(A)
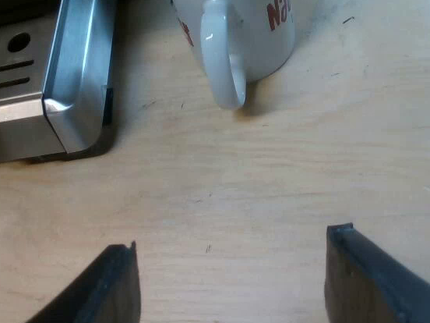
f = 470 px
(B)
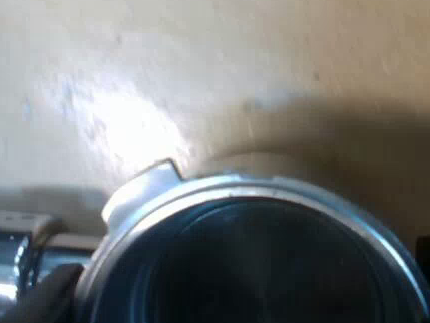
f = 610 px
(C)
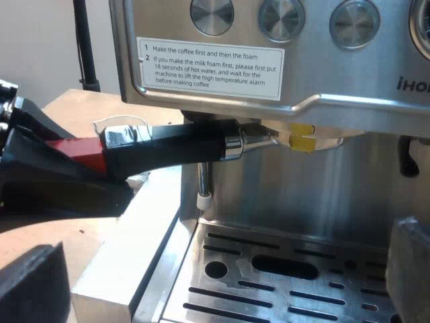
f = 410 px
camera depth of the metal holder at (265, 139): 0.262 metres
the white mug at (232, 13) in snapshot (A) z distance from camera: 0.289 metres
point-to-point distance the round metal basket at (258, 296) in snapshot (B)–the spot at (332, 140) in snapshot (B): 0.036 metres
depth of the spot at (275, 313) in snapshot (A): 0.266 metres
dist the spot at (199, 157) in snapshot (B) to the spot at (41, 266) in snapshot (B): 0.040 metres
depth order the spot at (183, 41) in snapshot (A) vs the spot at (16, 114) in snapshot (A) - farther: the spot at (183, 41) in snapshot (A)
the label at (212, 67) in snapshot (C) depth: 0.194 metres
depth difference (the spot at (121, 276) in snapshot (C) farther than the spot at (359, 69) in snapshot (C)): 0.160 metres
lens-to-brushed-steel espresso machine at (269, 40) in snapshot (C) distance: 0.182 metres
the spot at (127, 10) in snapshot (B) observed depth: 0.133 metres
